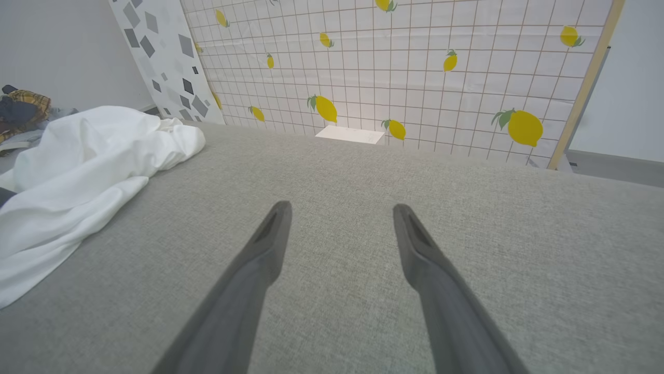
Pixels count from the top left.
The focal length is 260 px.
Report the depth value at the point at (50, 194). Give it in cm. About 21.1 cm.
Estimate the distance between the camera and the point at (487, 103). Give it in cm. About 66.6 cm.
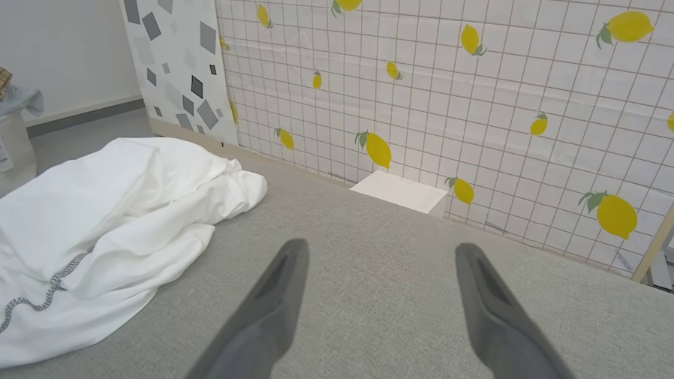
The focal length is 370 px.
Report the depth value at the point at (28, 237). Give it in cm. About 32.6 cm.
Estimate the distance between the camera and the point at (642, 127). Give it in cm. About 66.9 cm.
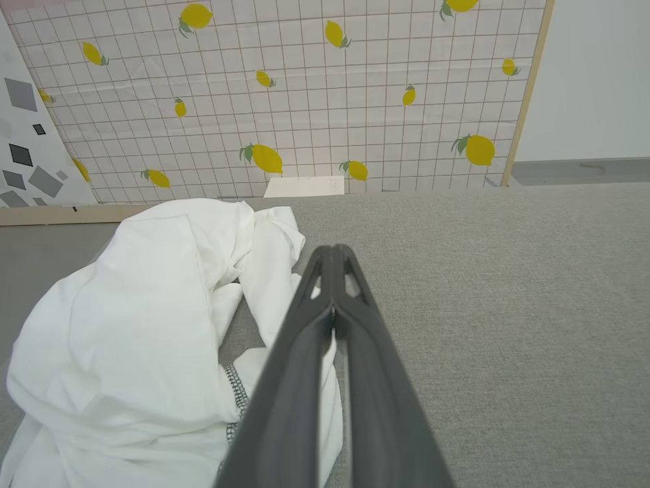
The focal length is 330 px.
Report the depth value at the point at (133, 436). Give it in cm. About 19.3 cm.
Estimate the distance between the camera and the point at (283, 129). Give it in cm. About 91.1 cm.
